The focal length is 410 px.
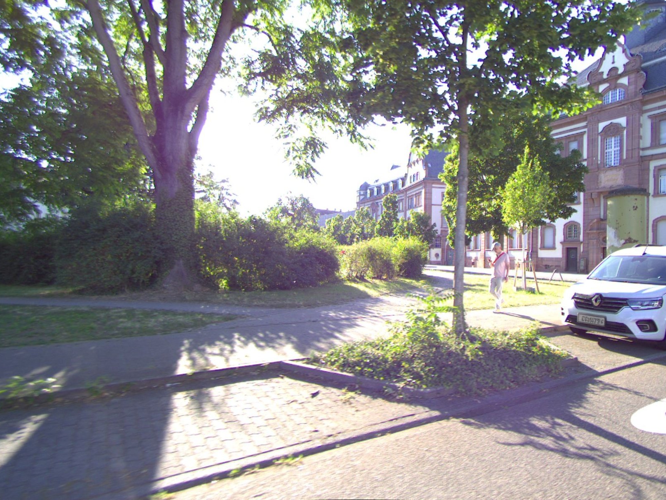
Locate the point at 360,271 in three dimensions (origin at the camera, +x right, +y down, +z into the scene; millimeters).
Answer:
(1239, 902, 18111)

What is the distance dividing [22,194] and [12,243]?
1.67 meters

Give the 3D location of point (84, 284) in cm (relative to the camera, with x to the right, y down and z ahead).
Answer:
(-716, 97, 1238)

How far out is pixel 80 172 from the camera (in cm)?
1277

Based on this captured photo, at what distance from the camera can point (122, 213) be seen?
11.8 m

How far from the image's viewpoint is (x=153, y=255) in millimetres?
11421

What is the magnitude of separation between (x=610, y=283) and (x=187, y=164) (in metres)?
11.0

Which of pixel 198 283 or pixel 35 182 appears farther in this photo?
pixel 35 182

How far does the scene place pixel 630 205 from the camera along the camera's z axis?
52.6ft

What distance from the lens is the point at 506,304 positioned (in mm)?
10555

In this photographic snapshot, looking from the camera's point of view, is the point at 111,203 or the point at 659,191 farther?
the point at 659,191

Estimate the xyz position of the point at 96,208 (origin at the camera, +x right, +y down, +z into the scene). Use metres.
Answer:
(-6.30, -1.06, 11.44)

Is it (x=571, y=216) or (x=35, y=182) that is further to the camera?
(x=571, y=216)

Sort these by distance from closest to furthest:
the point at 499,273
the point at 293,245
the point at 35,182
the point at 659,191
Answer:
the point at 499,273
the point at 293,245
the point at 35,182
the point at 659,191

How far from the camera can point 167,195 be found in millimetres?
11724

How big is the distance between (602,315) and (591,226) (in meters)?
36.2

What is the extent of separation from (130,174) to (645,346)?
14099 millimetres

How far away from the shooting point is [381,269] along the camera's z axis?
65.1 ft

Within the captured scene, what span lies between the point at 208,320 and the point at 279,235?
629 centimetres

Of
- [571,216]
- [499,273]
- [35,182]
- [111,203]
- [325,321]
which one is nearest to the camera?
[325,321]

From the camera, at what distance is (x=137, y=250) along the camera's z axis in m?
11.4

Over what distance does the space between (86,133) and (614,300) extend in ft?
53.5

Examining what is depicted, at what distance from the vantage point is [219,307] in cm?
918
